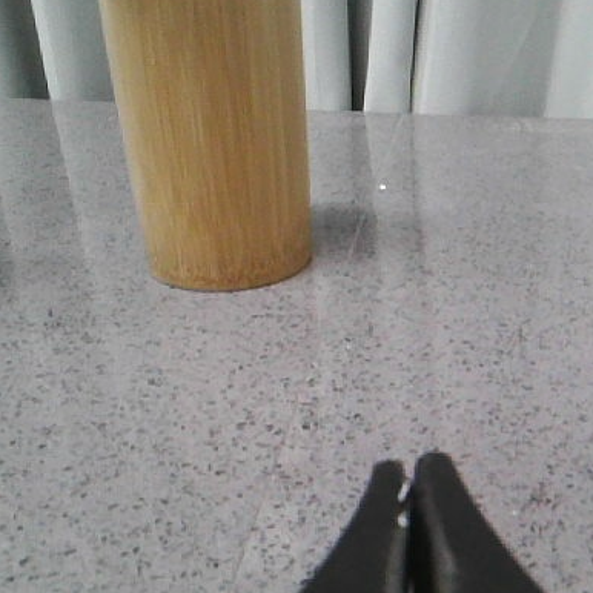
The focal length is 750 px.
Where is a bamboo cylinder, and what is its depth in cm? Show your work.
Pixel: (208, 129)
Opposite edges: (122, 130), (306, 121)
Size in pixels = sqrt((306 - 122)^2 + (130 - 121)^2) = 184 px
Physical size: about 7.9 cm
Depth = focal length * physical size / size in pixels = 750 * 7.9 / 184 = 32.2 cm
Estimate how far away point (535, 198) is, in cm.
47.1
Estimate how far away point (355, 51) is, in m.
0.661
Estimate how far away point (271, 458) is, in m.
0.243
